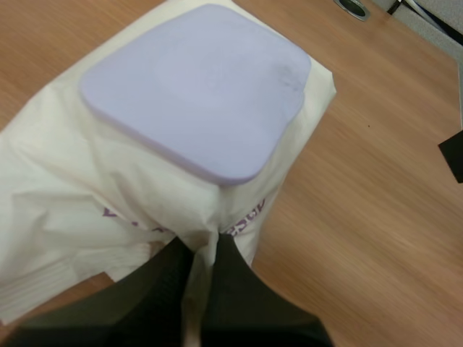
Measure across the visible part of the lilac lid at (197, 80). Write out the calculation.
Physical size ≈ 7.1 cm
Opposite edges: (132, 41), (282, 132)
Apparent size = sqrt((282 - 132)^2 + (132 - 41)^2) = 175 px
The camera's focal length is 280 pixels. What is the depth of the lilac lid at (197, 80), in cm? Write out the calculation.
Depth = focal length * physical size / apparent size = 280 * 7.1 / 175 = 11.4 cm
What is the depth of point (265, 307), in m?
0.06
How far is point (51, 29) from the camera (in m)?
0.20
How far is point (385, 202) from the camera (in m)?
0.24
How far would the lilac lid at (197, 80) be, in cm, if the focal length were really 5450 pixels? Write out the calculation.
Depth = focal length * physical size / apparent size = 5450 * 7.1 / 175 = 221.1 cm
